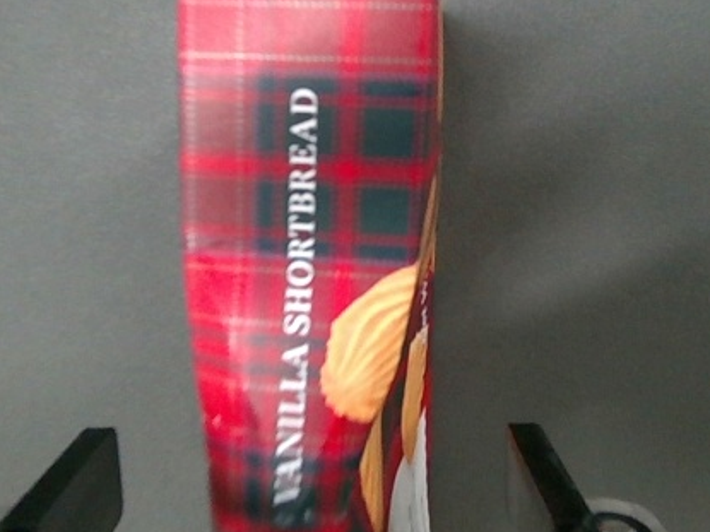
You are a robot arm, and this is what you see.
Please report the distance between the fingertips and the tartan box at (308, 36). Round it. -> 10 centimetres
